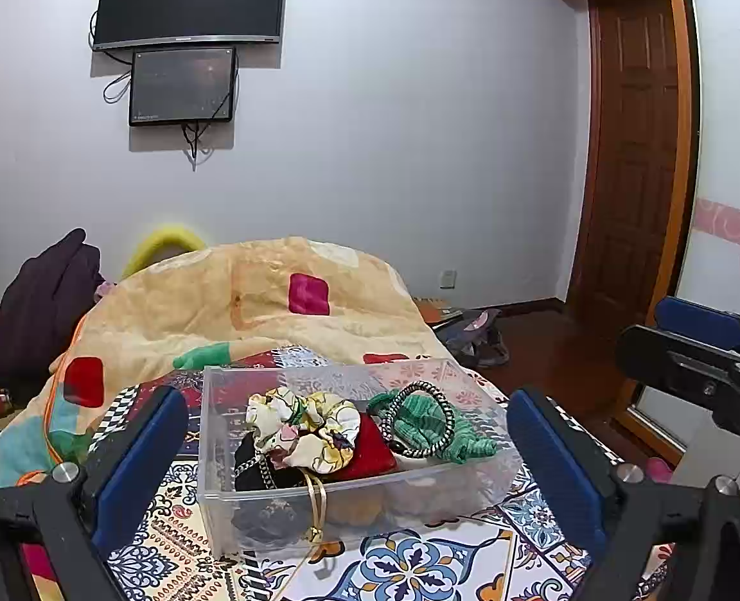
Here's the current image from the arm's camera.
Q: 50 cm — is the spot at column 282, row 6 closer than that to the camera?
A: no
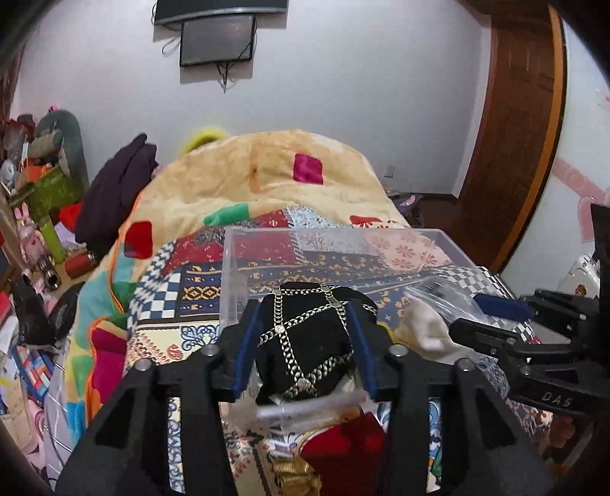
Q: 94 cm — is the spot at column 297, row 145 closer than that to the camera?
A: yes
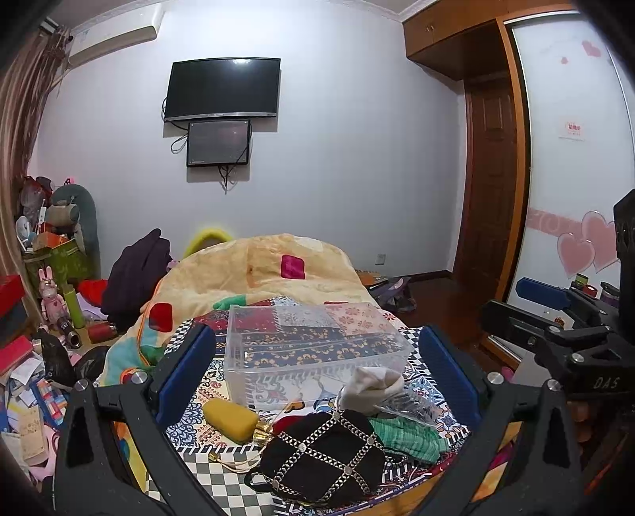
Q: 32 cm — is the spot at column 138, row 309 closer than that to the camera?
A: no
